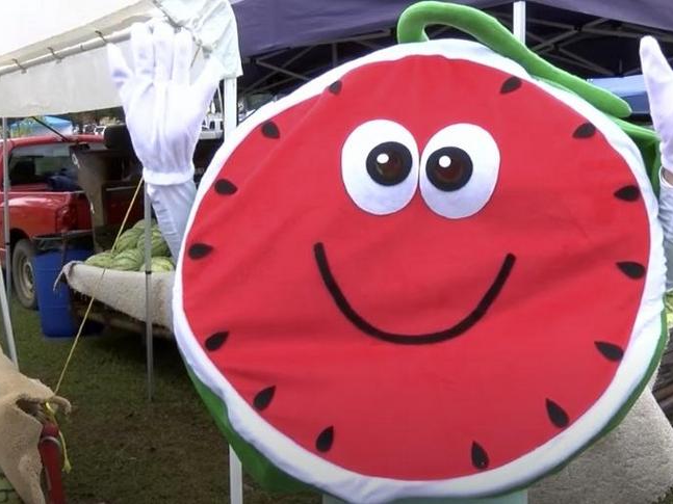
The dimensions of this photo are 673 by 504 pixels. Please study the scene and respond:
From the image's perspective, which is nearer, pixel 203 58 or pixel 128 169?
pixel 203 58

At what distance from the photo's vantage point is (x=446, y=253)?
170 centimetres

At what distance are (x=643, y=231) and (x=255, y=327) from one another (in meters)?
0.86

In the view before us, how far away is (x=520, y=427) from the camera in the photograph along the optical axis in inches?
63.5

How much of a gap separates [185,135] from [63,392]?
4.54m

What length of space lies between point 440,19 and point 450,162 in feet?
1.17

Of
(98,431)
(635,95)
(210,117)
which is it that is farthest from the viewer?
(210,117)

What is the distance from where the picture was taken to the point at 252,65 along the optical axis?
7603 millimetres

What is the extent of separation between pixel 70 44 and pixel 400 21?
240 centimetres

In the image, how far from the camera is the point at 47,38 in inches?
150

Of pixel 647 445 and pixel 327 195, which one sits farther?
pixel 647 445

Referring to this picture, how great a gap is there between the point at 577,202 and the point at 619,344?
0.31m

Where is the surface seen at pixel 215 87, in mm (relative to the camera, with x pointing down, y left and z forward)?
(-420, 308, 2066)

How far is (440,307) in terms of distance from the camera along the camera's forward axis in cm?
169

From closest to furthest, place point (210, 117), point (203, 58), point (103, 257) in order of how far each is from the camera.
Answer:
point (203, 58)
point (103, 257)
point (210, 117)

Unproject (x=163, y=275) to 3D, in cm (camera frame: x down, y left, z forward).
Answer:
(17, 119, 562)

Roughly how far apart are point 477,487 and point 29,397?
151cm

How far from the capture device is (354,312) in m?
1.72

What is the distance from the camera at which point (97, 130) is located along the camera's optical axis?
29.7 m

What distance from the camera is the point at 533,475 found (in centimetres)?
163

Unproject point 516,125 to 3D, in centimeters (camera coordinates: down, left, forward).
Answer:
(-28, -39, 173)

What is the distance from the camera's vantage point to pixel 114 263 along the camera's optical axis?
6.11 metres

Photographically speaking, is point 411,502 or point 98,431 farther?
point 98,431
